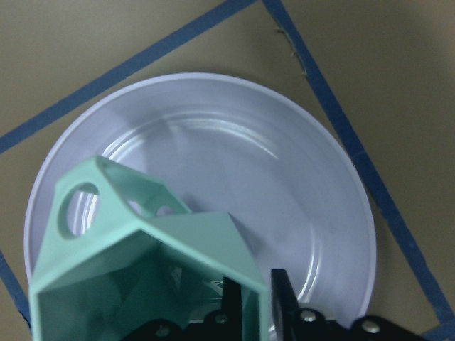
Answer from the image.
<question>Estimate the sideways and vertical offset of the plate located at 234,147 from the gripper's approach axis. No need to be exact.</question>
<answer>It's 1 centimeter left and 7 centimeters up in the gripper's frame.</answer>
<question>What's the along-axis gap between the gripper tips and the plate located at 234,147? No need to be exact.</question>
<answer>5 centimeters along the approach axis.</answer>
